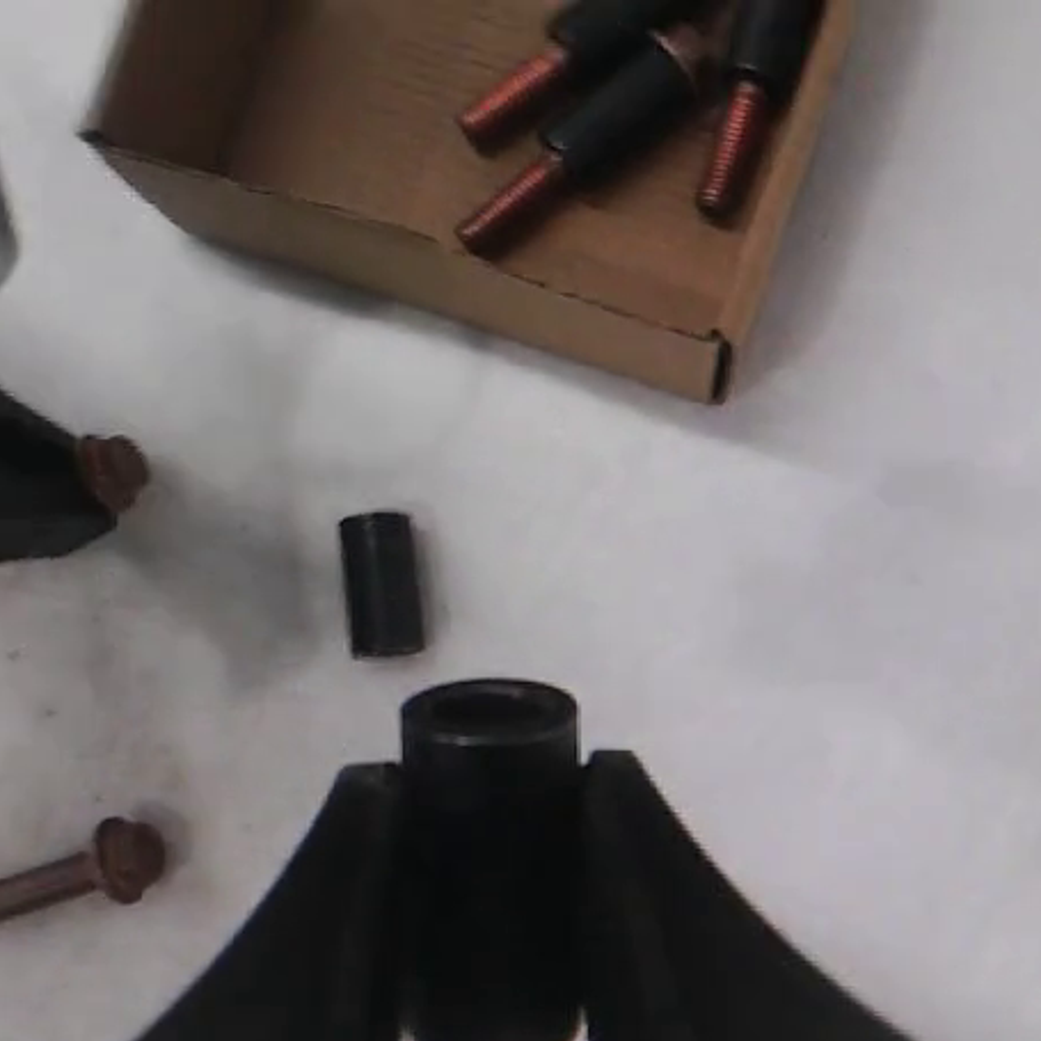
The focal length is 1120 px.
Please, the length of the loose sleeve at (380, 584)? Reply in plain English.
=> 3.3 centimeters end to end.
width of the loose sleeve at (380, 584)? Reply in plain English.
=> Just about 1.8 centimeters.
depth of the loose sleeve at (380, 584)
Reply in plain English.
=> It's roughly 25.8 centimeters from the lens.
